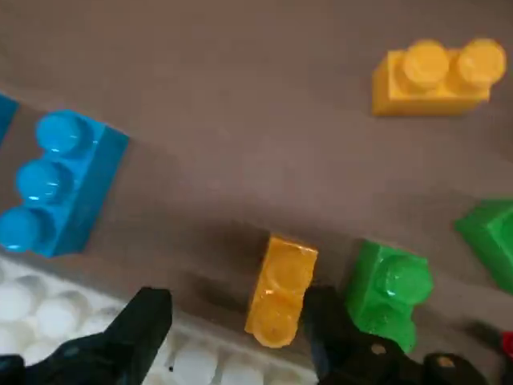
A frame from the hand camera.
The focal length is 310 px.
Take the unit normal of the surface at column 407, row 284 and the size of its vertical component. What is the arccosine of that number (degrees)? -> 4 deg
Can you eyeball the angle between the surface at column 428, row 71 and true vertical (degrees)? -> 81 deg
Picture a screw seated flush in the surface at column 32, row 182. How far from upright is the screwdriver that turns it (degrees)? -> 4 deg
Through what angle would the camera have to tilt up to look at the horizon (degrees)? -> 87 deg
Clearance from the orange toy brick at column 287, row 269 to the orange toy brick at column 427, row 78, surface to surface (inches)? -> 4.2 inches
